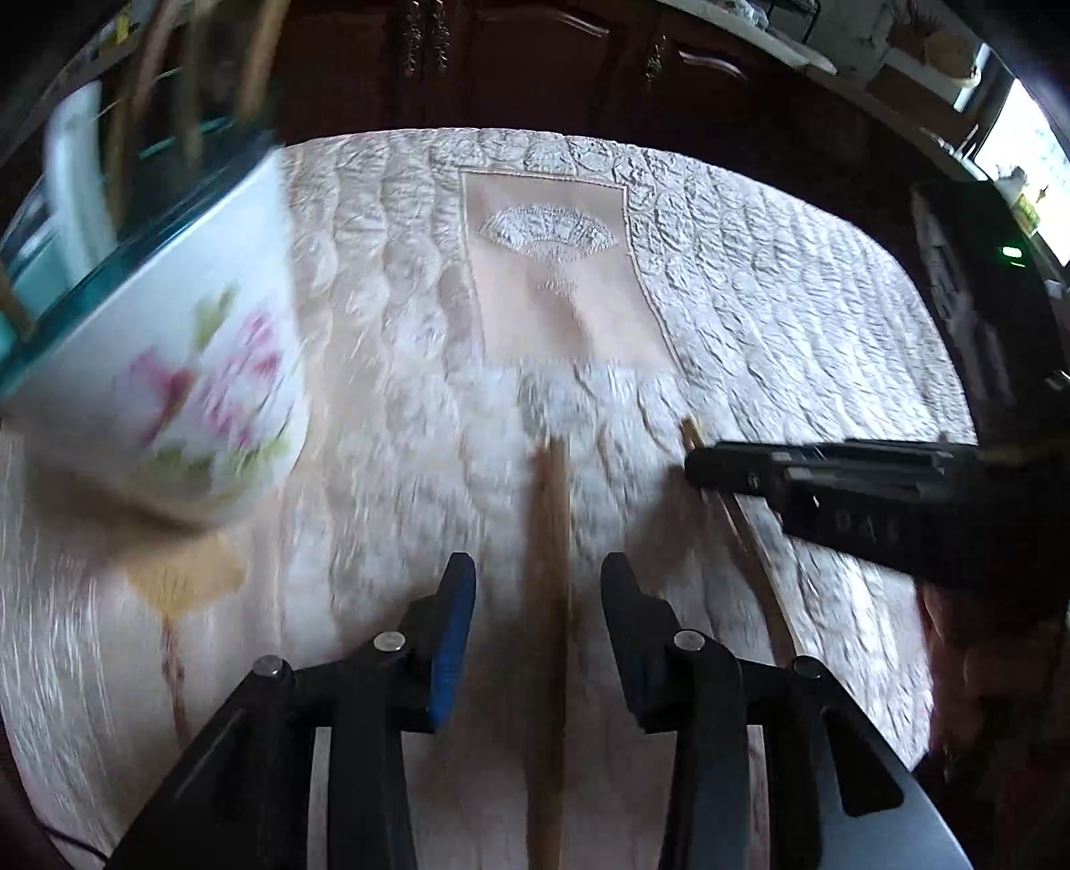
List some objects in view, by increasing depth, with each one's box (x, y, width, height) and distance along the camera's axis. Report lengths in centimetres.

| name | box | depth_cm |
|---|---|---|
| wooden chopstick | [525, 438, 46, 432] | 13.9 |
| wooden chopstick | [680, 418, 123, 249] | 15.7 |

